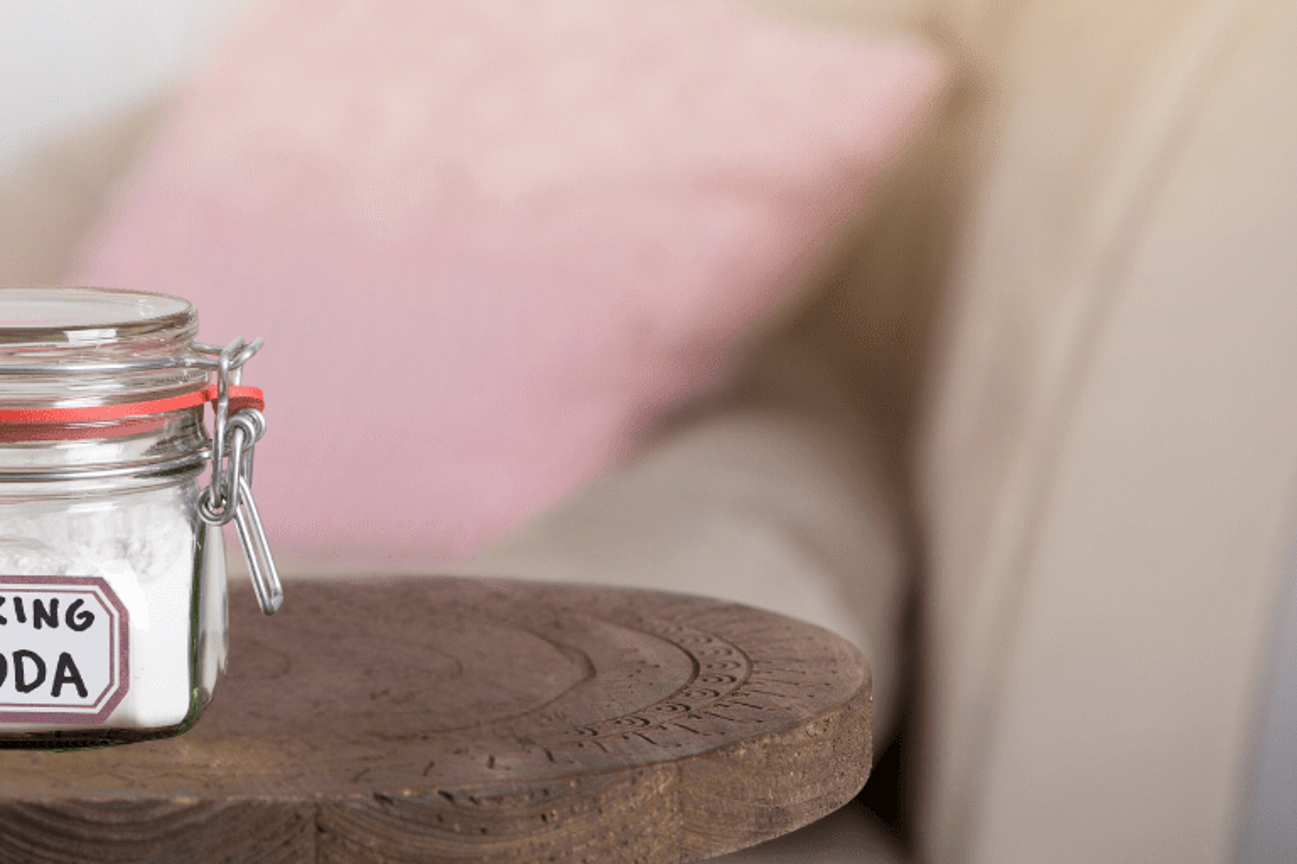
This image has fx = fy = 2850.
How long is the metal clamp located at (238, 476)? I need it in centimeters. Digits only.
7.9

From the camera, how far is the glass jar located at (32, 517)? I need it in centimeters. Digits only.
77.9

